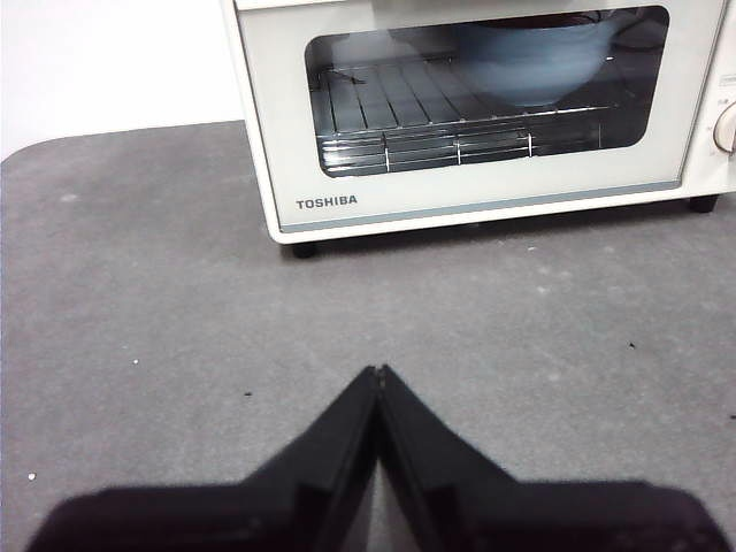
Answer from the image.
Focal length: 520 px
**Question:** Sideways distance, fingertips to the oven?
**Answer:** 4 in to the right

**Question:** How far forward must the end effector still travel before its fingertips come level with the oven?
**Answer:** 10 in

